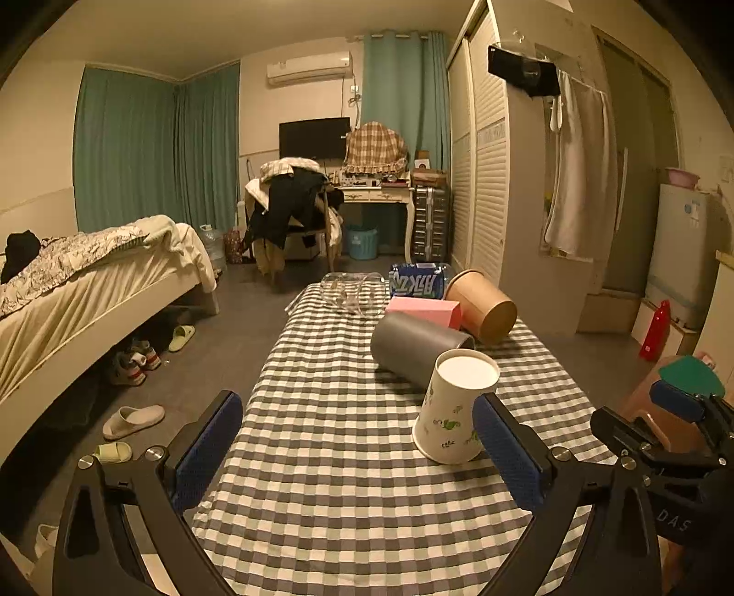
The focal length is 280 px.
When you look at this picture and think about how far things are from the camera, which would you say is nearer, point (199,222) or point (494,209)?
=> point (494,209)
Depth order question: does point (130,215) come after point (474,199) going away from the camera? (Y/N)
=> Y
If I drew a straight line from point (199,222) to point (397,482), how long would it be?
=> around 3.69 metres
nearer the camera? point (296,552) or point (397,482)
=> point (296,552)
